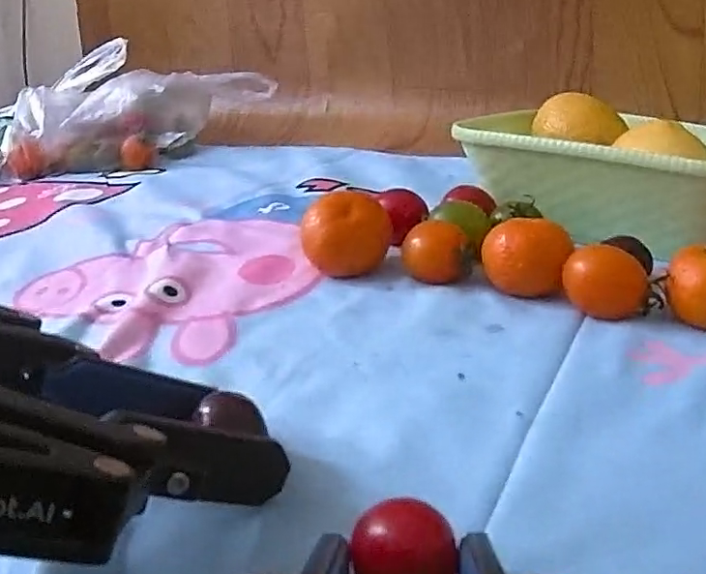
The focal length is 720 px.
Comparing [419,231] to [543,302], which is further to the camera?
[419,231]

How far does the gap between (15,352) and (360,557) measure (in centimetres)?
11.2

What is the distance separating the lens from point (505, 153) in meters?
0.356

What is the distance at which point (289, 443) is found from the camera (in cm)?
21.3

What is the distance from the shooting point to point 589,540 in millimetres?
163

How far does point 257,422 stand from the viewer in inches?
7.62

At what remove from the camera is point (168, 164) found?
60.6 centimetres

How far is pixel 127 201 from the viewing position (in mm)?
485

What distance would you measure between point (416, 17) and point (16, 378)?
0.502 metres

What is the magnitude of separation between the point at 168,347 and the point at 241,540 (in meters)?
0.116

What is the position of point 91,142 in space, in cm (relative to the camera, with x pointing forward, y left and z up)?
(61.1, 23.4, 13.4)

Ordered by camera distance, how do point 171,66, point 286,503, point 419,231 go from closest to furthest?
point 286,503
point 419,231
point 171,66

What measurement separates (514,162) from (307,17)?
36.9cm

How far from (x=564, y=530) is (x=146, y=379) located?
0.121m

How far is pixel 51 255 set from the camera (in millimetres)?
398

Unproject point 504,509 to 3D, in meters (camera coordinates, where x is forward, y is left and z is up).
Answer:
(0.178, -0.039, -0.057)

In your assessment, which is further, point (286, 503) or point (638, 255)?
point (638, 255)

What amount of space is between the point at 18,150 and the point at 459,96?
39.5 centimetres

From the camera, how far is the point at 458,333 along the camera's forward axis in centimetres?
26.9

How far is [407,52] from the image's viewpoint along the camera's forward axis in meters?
0.610

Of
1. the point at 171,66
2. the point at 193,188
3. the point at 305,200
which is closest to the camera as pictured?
the point at 305,200

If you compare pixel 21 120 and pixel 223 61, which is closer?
pixel 21 120

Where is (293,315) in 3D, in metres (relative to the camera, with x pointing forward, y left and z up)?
(0.295, 0.024, -0.011)
